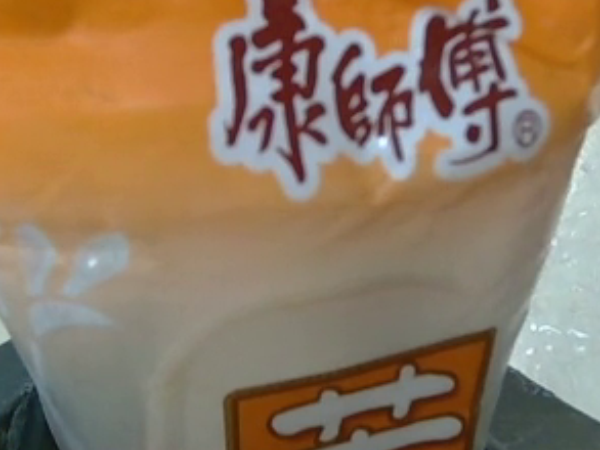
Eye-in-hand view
How much more distant from the viewpoint is the spot at pixel 406,442 than the spot at pixel 74,15 in millimeters? Roughly is fine. Answer: 21
What depth would a depth sensor at the camera report for the spot at pixel 216,123 in millimeters? Roughly is fine. Answer: 49
I'd like the distance from the camera to the spot at pixel 205,324. [millimeters] Roughly is fine. Answer: 57
I need to know which of the spot at pixel 564,444 and the spot at pixel 371,125 is farther from the camera. Answer: spot at pixel 564,444
What's the distance from my viewpoint to the spot at pixel 359,373 in millimeters? Roughly is fine. Answer: 61
How far are the spot at pixel 371,125 and the spot at pixel 205,324 from each other in millimeters? Roughly is fine. Answer: 19
